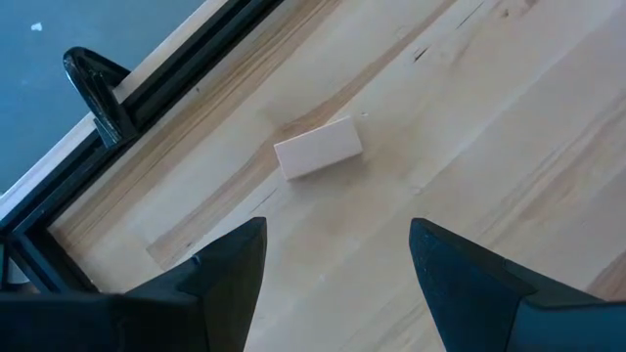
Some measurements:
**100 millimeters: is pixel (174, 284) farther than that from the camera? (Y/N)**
N

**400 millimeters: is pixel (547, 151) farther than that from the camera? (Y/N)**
N

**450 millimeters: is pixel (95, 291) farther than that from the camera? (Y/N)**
N

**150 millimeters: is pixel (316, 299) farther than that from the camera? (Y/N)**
Y

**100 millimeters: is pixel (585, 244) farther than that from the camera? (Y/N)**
Y

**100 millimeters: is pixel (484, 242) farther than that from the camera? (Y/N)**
Y

